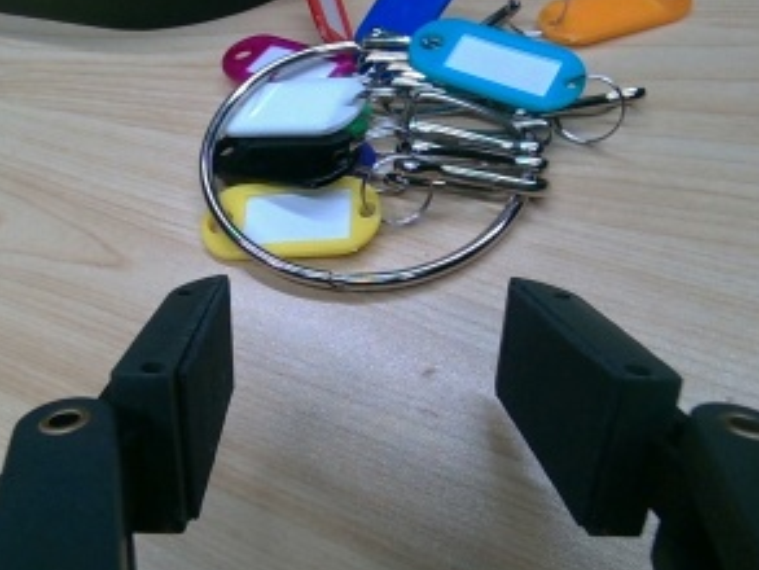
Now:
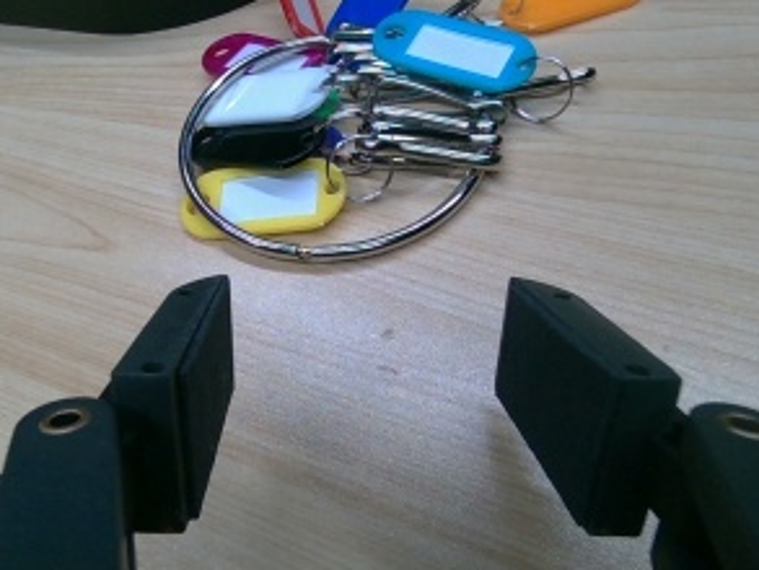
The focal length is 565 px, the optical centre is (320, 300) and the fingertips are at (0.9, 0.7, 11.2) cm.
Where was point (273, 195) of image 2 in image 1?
[302, 215]
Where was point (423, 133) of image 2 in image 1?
[464, 154]
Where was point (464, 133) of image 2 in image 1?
[507, 154]
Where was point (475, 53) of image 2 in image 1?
[519, 67]
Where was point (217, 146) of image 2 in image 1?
[240, 158]
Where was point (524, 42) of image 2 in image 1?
[573, 59]
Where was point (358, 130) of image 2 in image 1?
[397, 150]
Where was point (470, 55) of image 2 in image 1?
[513, 70]
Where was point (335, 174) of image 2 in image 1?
[370, 196]
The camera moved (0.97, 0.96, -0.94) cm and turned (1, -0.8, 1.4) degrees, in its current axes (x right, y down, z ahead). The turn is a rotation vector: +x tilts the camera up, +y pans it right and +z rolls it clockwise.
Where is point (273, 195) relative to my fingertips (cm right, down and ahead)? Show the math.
Same point in image 1: (302, 215)
Lens distortion: small
With the camera's turn undone = (302, 215) rotated by (-1, 0.8, -1.4) degrees = (308, 225)
Parallax in x = 308 - 273 = 35 px
Pixels from centre = 308 - 320 = -12 px
Depth = (focal length × move right - pixels from centre × move ahead) / parallax = (565 × 0.97 - (-12) × (-0.94)) / 35 = (548.05 - 11.28) / 35 = 536.77 / 35 = 15.3 cm
Right of the camera = (x - centre x) × depth / focal length = (273 - 320) × 15.3 / 565 = -1.3 cm
Down from the camera = (y - centre y) × depth / focal length = (195 - 300) × 15.3 / 565 = -2.8 cm
Offset = (right, down, depth) - fingertips = (-1.3, -2.8, 15.3) - (0.9, 0.7, 11.2) = (-2.2, -3.5, 4.1) cm
Between the fingers? no
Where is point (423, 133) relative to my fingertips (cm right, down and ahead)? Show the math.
Same point in image 1: (464, 154)
Lens distortion: small
With the camera's turn undone = (464, 154) rotated by (-1, 0.8, -1.4) degrees = (468, 160)
Parallax in x = 468 - 423 = 45 px
Pixels from centre = 468 - 320 = 148 px
Depth = (focal length × move right - pixels from centre × move ahead) / parallax = (565 × 0.97 - 148 × (-0.94)) / 45 = (548.05 - (-139.12)) / 45 = 687.17 / 45 = 15.3 cm
Right of the camera = (x - centre x) × depth / focal length = (423 - 320) × 15.3 / 565 = 2.8 cm
Down from the camera = (y - centre y) × depth / focal length = (133 - 300) × 15.3 / 565 = -4.5 cm
Offset = (right, down, depth) - fingertips = (2.8, -4.5, 15.3) - (0.9, 0.7, 11.2) = (1.9, -5.2, 4.1) cm
Between the fingers? no
